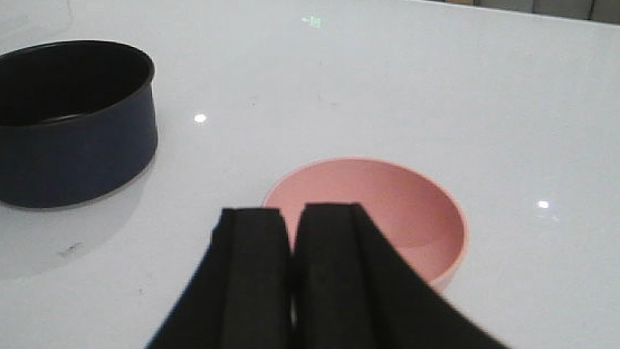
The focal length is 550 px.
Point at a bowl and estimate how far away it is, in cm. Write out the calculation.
Location: (418, 216)
Endpoints: (277, 183), (466, 242)
Size in the image = sqrt((466 - 277)**2 + (242 - 183)**2) = 198 px
True size ~ 13.2 cm
Depth = focal length * true size / size in the image = 550 * 13.2 / 198 = 36.7 cm
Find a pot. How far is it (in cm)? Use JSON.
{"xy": [50, 157], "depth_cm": 43.1}
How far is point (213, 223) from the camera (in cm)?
44.8
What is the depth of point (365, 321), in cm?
8.2
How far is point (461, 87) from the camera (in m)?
0.649
